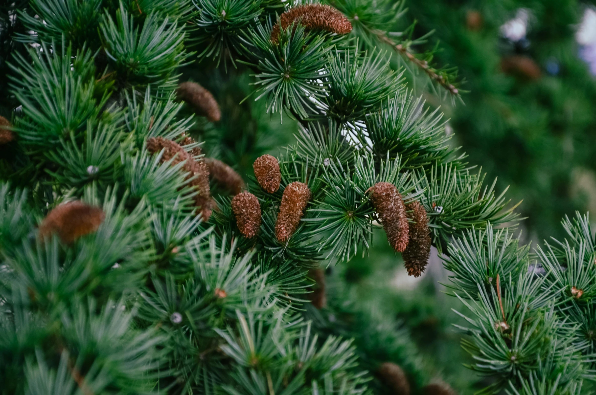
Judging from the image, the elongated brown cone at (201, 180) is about 47 millimetres long.
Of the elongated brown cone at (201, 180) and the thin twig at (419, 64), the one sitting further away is the thin twig.
